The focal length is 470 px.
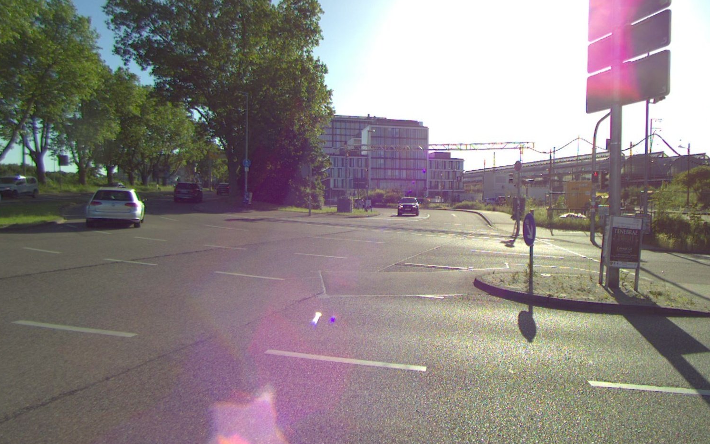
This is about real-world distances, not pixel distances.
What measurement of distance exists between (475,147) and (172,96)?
27882mm

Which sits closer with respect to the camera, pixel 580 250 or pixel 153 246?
pixel 153 246

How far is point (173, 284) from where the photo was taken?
7.51m

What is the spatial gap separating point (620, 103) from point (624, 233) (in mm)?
2247

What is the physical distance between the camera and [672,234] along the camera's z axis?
1909 centimetres

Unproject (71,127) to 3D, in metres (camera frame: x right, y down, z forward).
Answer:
(-37.79, -12.26, 65.83)

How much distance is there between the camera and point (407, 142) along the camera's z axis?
3806cm

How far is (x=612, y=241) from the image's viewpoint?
788cm

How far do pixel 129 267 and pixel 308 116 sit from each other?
4517cm

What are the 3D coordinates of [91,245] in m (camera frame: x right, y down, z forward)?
(-6.30, 0.53, 11.84)

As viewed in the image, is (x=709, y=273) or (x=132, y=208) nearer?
(x=709, y=273)

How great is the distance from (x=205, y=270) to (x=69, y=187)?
2555 inches

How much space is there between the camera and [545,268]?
1030 centimetres

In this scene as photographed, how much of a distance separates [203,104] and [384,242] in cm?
3631

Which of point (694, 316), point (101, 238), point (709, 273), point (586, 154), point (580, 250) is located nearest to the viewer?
point (694, 316)

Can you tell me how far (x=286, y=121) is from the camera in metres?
41.0

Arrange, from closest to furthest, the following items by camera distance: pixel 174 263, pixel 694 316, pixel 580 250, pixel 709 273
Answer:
pixel 694 316 < pixel 174 263 < pixel 709 273 < pixel 580 250

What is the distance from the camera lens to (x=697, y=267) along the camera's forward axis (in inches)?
455

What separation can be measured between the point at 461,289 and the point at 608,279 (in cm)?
276

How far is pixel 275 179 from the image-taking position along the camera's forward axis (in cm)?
4321

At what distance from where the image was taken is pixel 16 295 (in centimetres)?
653

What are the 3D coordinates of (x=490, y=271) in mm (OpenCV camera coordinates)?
(2721, 956, 9191)

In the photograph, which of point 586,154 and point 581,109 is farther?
point 586,154
